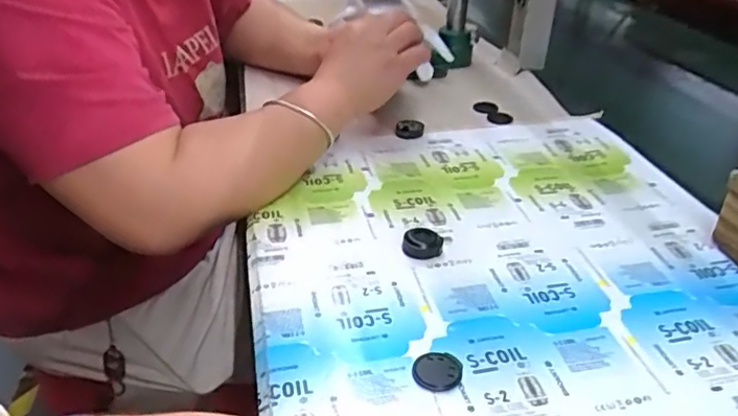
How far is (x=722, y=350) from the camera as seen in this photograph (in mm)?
388

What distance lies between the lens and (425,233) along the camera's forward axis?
47.5 cm

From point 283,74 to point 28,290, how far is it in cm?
39.4

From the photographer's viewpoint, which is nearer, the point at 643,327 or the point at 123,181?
the point at 643,327

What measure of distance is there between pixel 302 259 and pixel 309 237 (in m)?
0.028

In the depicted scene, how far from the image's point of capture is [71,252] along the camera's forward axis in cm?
61.2

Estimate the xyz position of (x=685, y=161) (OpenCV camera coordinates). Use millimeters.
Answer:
(397, -58, 764)

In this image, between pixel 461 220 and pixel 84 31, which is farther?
pixel 461 220

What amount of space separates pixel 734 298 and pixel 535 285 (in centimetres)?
13.8

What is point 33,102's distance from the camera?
432 mm

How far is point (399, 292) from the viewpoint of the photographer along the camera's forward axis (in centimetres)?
43.9

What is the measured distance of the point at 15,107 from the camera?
1.431ft

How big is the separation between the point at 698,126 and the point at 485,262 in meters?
0.479

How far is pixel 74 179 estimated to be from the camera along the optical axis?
450mm

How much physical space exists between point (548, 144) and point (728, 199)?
20.1cm

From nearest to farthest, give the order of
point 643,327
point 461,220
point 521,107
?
point 643,327 < point 461,220 < point 521,107

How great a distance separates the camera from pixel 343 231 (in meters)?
0.499

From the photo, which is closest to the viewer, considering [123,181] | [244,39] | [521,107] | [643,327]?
[643,327]

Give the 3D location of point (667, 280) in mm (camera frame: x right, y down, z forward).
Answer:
(221, 54, 451)

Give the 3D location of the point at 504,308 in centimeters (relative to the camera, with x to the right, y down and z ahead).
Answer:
(9.4, 7.0, 42.3)

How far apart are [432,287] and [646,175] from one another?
10.84 inches

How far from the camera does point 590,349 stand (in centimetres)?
38.8

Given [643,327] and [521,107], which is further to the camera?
[521,107]
